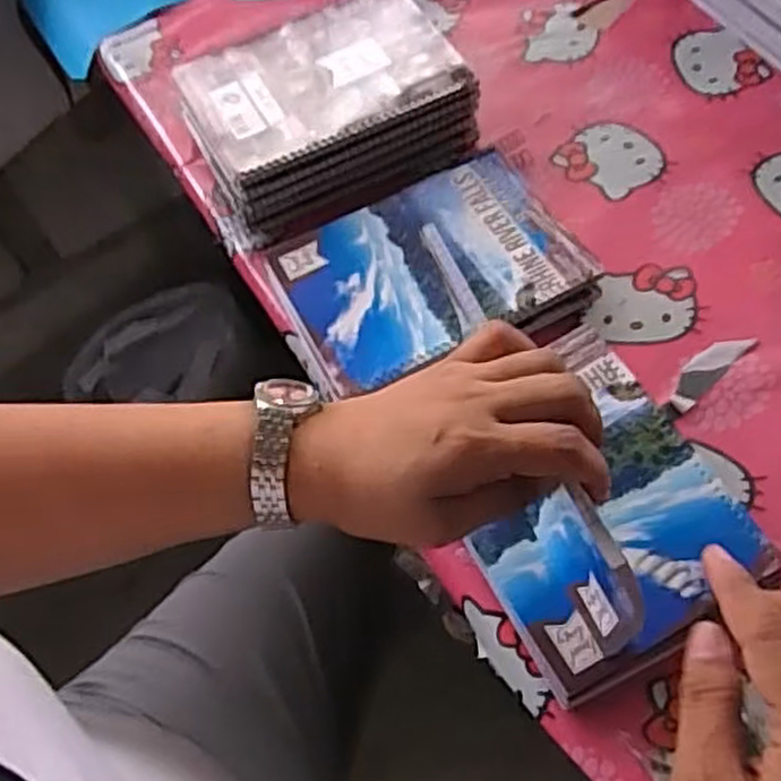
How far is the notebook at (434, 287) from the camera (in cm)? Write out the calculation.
Edge pixels: (306, 363), (574, 240)
True size ≈ 21.0 cm
Apparent size = √((574 - 306)² + (363 - 240)²) = 295 px
Focal length ≈ 860 px
Depth = focal length × true size / apparent size = 860 × 21.0 / 295 = 61.2 cm
